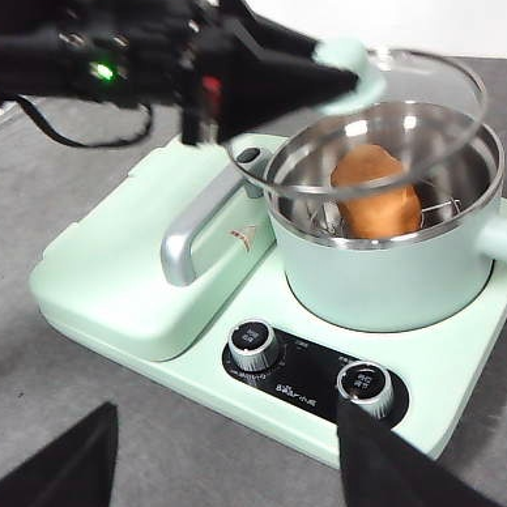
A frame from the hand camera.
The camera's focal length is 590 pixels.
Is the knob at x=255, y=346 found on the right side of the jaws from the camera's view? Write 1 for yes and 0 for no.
1
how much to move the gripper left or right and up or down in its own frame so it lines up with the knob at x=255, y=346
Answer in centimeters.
2.1 cm right and 11.4 cm down
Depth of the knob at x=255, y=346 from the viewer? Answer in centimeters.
39.6 cm
